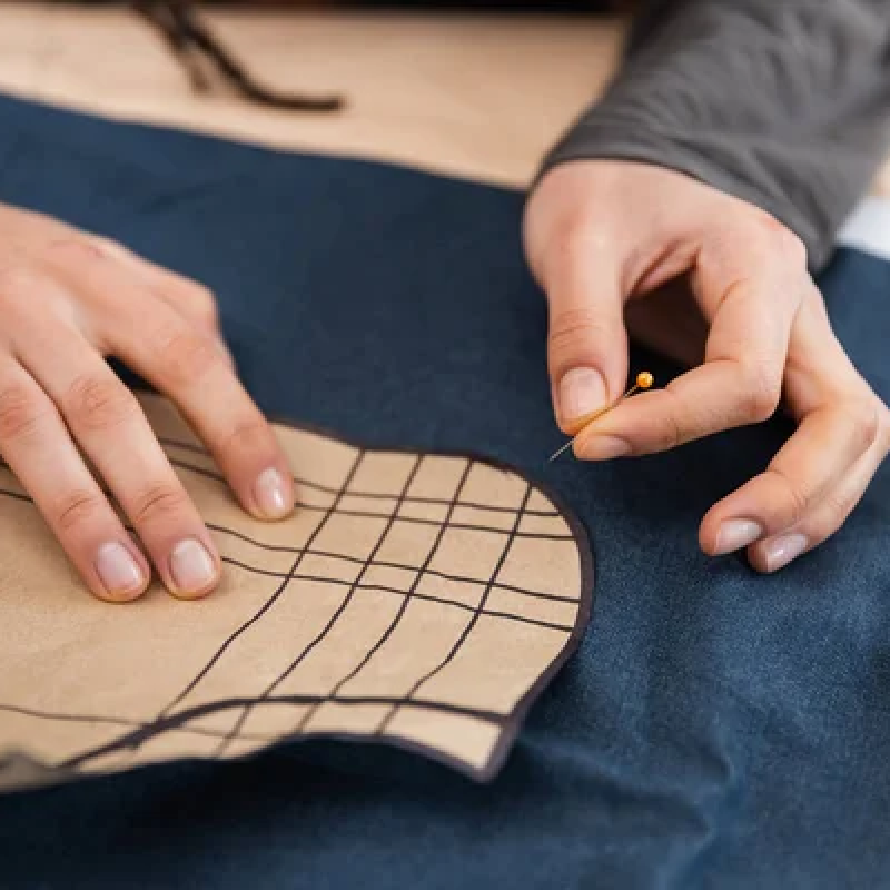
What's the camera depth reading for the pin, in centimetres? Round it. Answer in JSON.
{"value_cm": 52}
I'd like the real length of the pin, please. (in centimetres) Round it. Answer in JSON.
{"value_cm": 4}
